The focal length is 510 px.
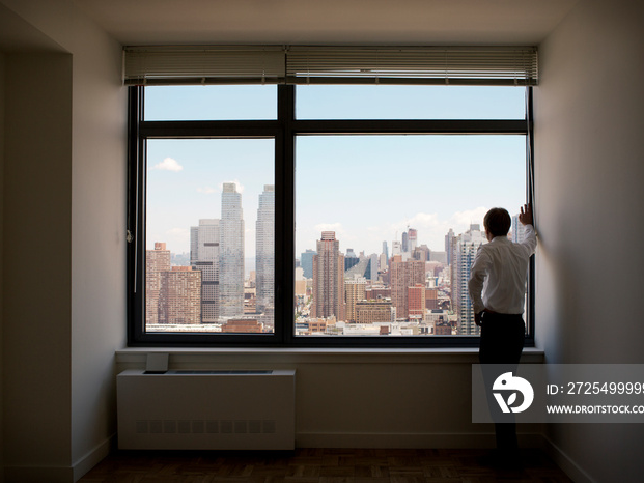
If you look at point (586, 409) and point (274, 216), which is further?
point (274, 216)

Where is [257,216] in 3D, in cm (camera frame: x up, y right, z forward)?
(18, -46, 365)

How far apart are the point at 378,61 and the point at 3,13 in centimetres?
224

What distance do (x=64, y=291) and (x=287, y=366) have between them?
4.80 ft

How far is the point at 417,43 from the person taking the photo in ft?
11.5

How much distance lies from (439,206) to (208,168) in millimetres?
1679

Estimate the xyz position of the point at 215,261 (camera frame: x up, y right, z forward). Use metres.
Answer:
(-0.15, -0.77, 3.66)

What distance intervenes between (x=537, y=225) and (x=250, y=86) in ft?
7.37

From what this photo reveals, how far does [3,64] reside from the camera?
2.81 meters

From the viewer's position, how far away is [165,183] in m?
3.66

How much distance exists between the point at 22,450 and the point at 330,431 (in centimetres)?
184

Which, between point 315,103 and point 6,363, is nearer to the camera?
point 6,363

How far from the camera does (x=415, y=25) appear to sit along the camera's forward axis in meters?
3.23

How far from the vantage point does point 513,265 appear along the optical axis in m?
3.10

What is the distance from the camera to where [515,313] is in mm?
3106

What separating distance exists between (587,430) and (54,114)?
136 inches

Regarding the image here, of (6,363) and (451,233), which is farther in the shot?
(451,233)

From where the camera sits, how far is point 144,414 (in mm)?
3233

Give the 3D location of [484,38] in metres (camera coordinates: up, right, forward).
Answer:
(1.36, 1.09, 3.45)

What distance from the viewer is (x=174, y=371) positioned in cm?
337

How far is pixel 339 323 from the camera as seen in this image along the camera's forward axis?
11.9 feet
